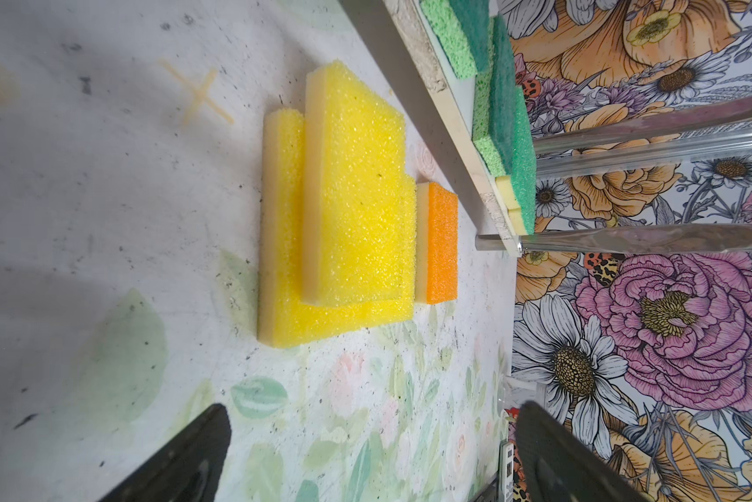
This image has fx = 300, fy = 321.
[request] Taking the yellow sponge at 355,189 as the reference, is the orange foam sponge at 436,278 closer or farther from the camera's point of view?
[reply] farther
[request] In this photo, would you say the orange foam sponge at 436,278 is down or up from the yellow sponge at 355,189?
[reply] down
